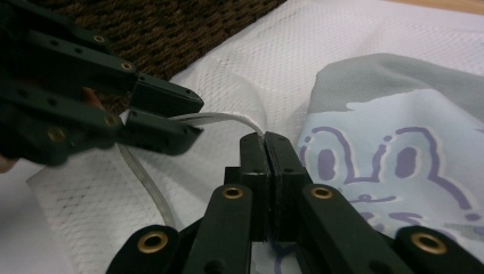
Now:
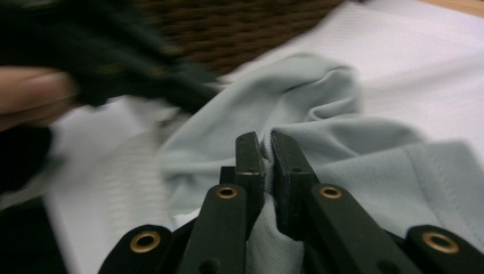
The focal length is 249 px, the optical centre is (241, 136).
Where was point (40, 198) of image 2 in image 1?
out of view
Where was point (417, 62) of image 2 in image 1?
[344, 44]
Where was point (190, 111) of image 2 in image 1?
moved
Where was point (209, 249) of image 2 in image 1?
on the gripper
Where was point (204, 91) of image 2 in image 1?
moved
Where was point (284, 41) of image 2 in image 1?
[218, 42]
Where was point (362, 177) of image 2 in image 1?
hidden
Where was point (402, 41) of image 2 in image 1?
[329, 28]
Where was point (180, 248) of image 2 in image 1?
on the gripper
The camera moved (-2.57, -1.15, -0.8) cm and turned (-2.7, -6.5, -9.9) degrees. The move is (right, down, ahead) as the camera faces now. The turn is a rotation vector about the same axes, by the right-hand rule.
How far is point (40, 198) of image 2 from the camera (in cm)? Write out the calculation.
In image 1: out of view, so can't triangulate
Estimated depth ≈ 19.4 cm
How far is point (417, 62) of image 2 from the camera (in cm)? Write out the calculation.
In image 1: (344, 44)
Lens distortion: small
Without the rotation = (344, 44) rotated by (2.7, 6.5, 9.9) degrees = (398, 48)
Disparity in x = 398 - 417 = -19 px
Pixels from centre = 398 - 241 = 157 px
Depth = (focal length × move right - pixels from centre × move ahead) / disparity = (249 × (-2.57) - 157 × (-0.8)) / (-19) = (-639.93 - (-125.6)) / (-19) = -514.33 / (-19) = 27.1 cm
